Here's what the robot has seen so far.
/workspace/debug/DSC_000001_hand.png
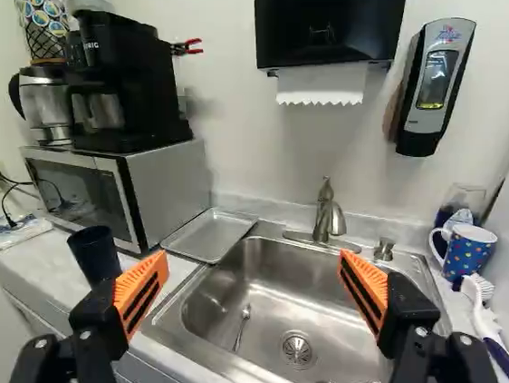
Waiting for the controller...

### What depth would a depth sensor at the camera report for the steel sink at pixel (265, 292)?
That's 735 millimetres.

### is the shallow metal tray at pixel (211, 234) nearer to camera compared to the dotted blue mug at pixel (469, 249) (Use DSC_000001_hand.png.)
No.

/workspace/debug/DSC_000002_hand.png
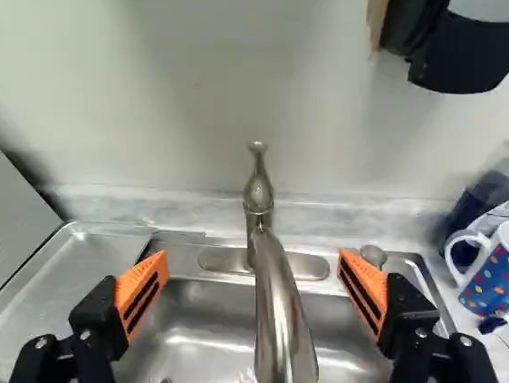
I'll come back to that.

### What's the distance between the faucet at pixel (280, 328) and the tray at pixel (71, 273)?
Close to 474 millimetres.

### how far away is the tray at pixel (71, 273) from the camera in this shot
Its depth is about 418 millimetres.

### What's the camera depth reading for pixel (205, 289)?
I'd say 407 millimetres.

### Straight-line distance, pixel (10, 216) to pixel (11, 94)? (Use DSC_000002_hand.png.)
Around 223 millimetres.

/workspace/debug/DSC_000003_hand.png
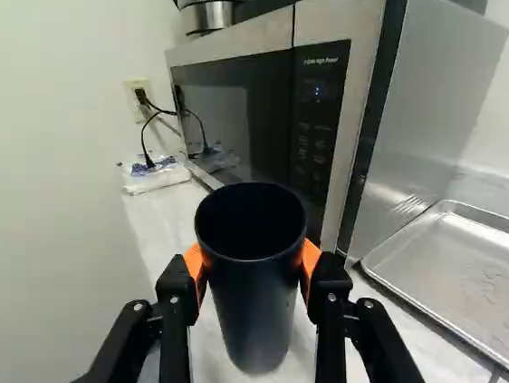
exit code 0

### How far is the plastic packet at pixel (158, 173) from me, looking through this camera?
605 millimetres or so.

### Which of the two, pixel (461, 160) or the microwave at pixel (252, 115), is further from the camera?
Pixel (461, 160) is the farther one.

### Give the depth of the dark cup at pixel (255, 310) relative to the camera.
The camera is 126 millimetres from the dark cup at pixel (255, 310).

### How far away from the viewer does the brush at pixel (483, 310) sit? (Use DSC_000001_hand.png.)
About 443 millimetres from the camera.

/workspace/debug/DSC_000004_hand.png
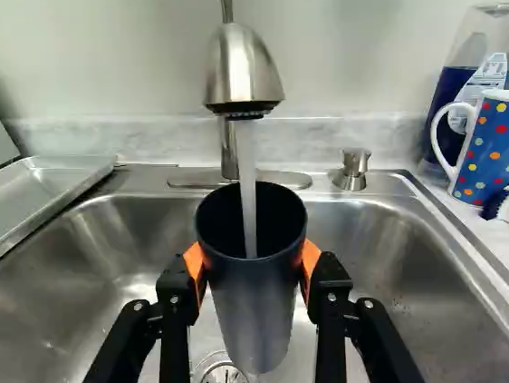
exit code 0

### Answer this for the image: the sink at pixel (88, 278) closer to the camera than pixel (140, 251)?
Yes.

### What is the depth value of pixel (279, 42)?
372 millimetres.

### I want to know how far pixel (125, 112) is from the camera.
It's 450 millimetres away.

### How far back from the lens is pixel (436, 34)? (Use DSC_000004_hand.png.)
It's 347 millimetres away.

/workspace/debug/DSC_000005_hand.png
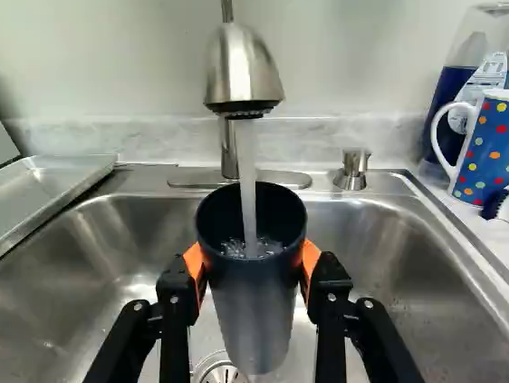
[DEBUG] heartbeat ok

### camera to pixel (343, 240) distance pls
Depth: 354 millimetres.

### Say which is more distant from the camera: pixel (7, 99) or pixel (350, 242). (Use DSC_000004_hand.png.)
It's pixel (7, 99).

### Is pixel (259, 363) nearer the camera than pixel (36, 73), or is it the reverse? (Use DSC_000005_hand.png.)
That's pixel (259, 363).

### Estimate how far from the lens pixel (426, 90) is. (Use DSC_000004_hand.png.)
Estimated at 386 millimetres.

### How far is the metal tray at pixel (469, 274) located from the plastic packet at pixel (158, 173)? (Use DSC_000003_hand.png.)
That's roughly 677 millimetres.

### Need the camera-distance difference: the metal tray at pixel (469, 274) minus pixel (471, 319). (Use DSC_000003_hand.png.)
That's about 57 millimetres.

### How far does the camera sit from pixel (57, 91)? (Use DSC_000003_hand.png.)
496 millimetres.

